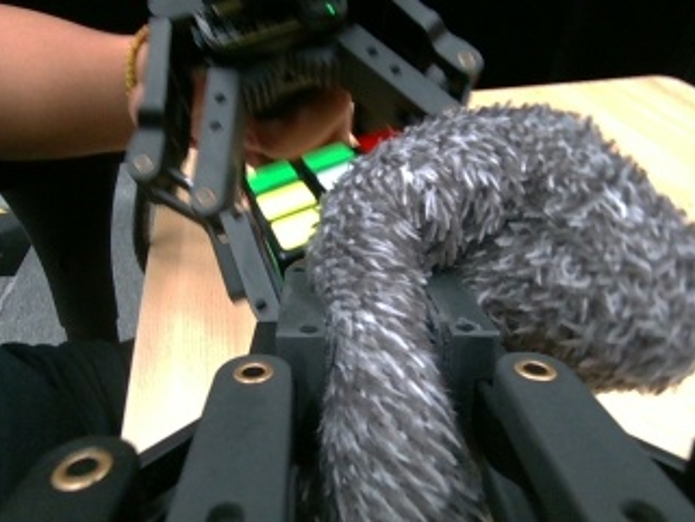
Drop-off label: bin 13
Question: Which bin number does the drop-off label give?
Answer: Bin 13.

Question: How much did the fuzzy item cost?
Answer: The photo doesn't show a price, so I can't tell what it cost.

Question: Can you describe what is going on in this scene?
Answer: A dark gripper is in the foreground with a fuzzy grey item curving up between its fingers and over to the right. Behind it, another dark mechanical gripper and a person's hand are near a colourful puzzle cube. A light wooden table is underneath, and the background is dark.

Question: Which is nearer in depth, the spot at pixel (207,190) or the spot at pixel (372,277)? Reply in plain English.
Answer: Of the spot at pixel (207,190) and the spot at pixel (372,277), the camera is closer to the spot at pixel (372,277).

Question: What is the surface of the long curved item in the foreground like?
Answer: It is shaggy, covered in short tufts that look like fur.

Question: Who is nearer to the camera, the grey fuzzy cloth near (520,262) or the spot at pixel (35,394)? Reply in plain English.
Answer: In the comparison between the grey fuzzy cloth near (520,262) and the spot at pixel (35,394), the closer to the camera is the grey fuzzy cloth near (520,262).

